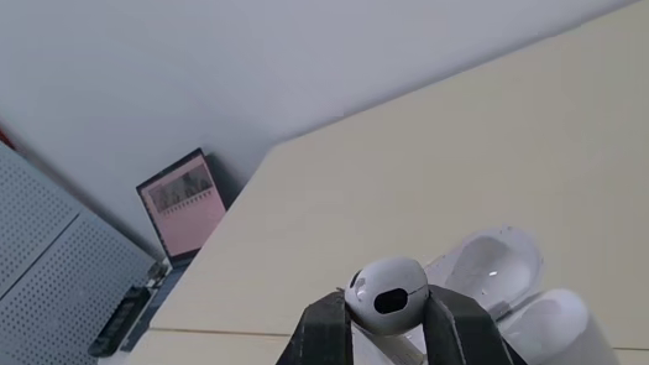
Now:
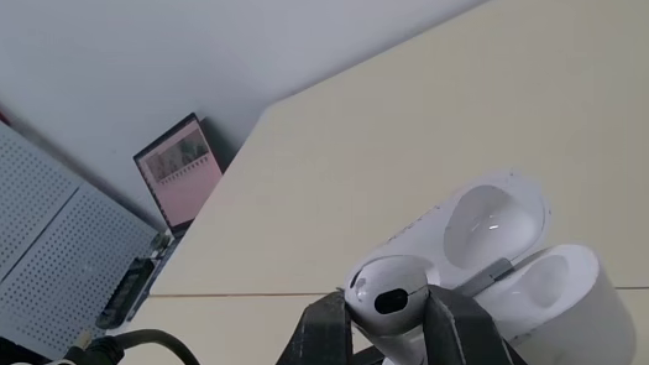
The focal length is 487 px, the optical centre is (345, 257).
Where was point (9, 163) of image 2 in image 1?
[12, 188]
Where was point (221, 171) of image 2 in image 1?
[225, 207]
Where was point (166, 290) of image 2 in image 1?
[167, 323]
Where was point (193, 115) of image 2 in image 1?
[199, 150]
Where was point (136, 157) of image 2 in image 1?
[139, 187]
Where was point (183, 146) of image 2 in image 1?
[187, 179]
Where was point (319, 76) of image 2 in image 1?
[325, 119]
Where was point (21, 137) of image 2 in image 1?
[26, 163]
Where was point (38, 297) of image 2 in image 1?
[31, 322]
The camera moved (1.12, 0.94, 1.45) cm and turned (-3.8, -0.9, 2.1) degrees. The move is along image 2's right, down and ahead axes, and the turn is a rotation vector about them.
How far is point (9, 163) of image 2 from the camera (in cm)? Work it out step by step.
Same point in image 1: (12, 188)
Lens distortion: small
Corrected for the turn = (12, 188) rotated by (3.8, 0.9, -2.1) degrees = (17, 168)
Shift in x = 17 - 9 = 8 px, too small to triangulate
Depth ~ 131.5 cm
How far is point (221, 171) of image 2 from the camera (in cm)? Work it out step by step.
Same point in image 1: (225, 207)
Lens distortion: small
Corrected for the turn = (225, 207) rotated by (3.8, 0.9, -2.1) degrees = (230, 179)
Shift in x = 230 - 221 = 9 px, too small to triangulate
Depth ~ 95.2 cm
